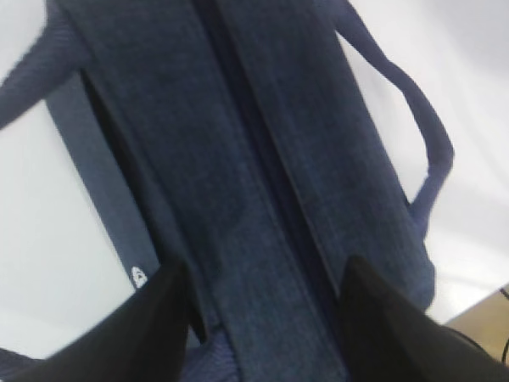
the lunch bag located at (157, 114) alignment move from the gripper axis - Left 4 centimeters and up 5 centimeters
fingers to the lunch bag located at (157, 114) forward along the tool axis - 3 centimeters
